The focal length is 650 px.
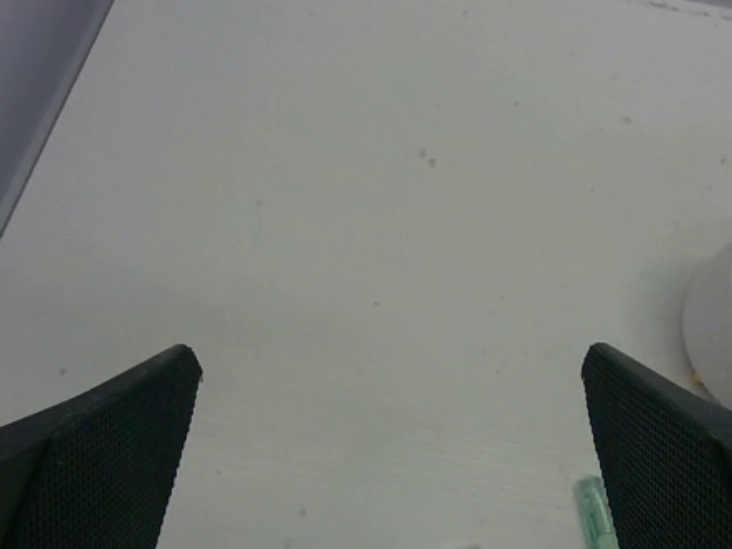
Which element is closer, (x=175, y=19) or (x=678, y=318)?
(x=678, y=318)

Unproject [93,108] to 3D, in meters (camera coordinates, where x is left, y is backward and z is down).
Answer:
(0.224, -0.550, -0.137)

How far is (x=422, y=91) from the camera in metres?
0.561

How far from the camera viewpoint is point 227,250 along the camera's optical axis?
498 mm

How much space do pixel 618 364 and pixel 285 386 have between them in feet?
1.149

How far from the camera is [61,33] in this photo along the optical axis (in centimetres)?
59.8

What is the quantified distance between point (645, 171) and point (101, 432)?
20.41 inches

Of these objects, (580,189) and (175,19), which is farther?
(175,19)

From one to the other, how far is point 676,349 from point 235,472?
33.1 centimetres

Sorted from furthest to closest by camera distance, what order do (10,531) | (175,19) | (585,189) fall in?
(175,19) > (585,189) > (10,531)

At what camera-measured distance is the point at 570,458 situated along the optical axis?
43.4 centimetres

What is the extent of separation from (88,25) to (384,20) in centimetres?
27.1

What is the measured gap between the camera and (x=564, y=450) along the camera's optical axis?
43.6 centimetres

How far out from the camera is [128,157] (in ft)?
1.744

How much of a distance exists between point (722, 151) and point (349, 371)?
1.236 feet

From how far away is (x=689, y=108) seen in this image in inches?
21.96

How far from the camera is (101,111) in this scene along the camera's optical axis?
55.0 cm

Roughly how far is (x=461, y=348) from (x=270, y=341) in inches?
5.45

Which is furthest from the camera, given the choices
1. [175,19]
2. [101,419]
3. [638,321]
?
[175,19]

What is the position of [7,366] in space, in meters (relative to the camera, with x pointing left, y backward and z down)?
(0.247, -0.461, 0.064)

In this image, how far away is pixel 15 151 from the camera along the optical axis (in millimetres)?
552

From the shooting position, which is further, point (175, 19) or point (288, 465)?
point (175, 19)

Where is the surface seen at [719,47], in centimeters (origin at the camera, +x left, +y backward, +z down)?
(-33.6, -58.7, -21.6)
